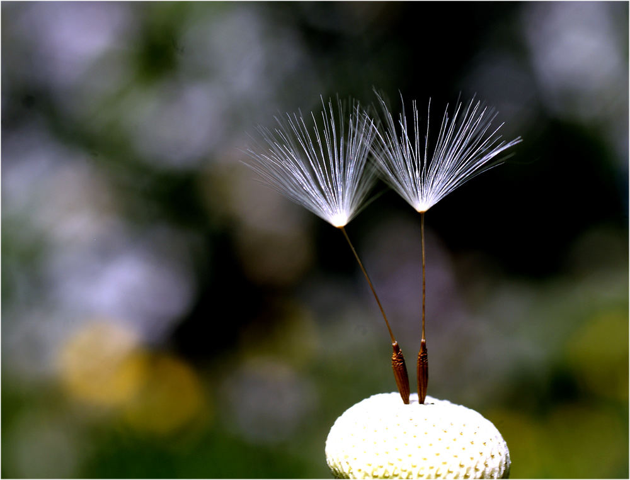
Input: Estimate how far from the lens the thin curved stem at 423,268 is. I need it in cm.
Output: The depth is 5.2 cm.
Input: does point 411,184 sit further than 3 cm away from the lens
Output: yes
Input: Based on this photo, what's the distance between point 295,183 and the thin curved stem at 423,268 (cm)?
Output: I get 1.2 cm.
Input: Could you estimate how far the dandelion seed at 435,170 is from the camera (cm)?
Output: Around 5.8 cm.
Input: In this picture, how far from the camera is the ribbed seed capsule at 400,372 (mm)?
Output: About 54 mm.
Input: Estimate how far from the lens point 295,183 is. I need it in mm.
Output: It's 59 mm away.
